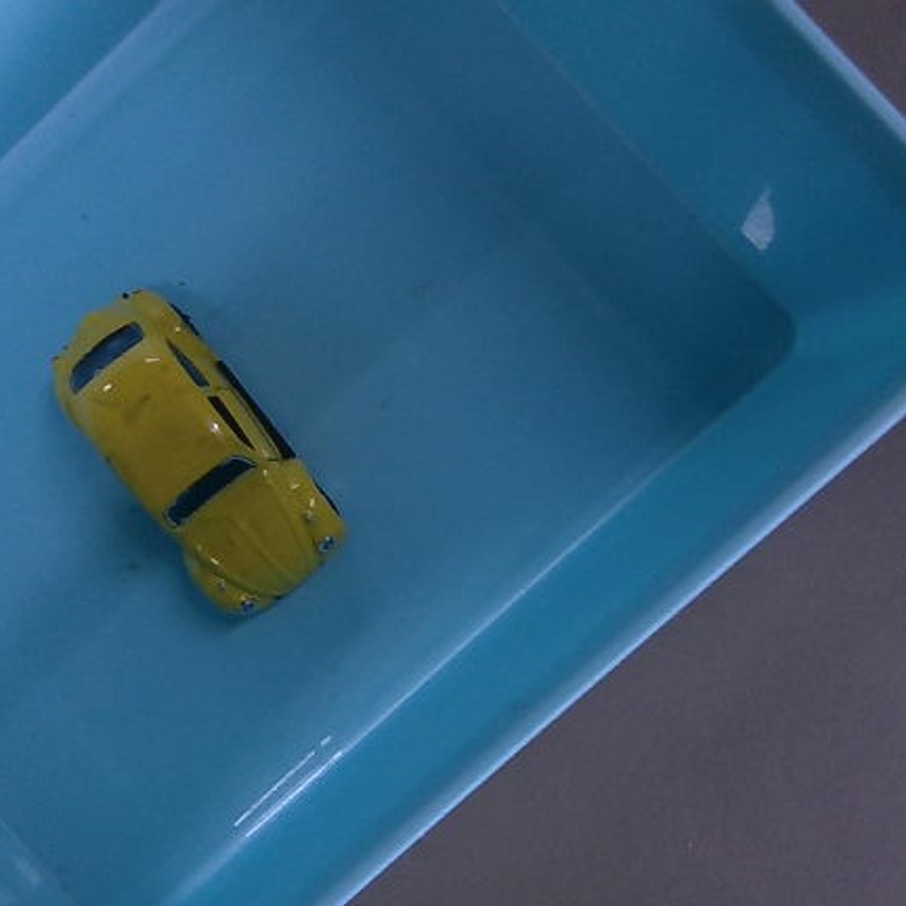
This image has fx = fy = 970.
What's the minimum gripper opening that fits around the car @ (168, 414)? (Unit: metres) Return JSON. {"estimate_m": 0.049}
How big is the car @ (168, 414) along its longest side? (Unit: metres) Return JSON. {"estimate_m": 0.106}
